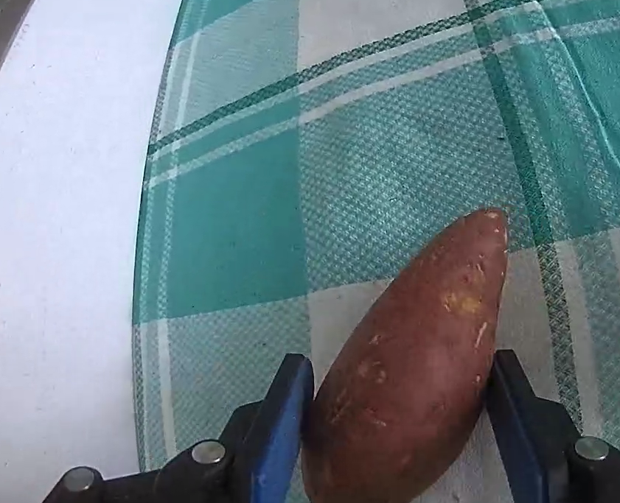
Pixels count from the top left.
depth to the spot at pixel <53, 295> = 17.4 centimetres
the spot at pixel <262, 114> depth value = 19.7 centimetres
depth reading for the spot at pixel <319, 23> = 19.6 centimetres
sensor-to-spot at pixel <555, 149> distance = 12.2 centimetres
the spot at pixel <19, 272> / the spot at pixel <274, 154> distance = 12.0 centimetres
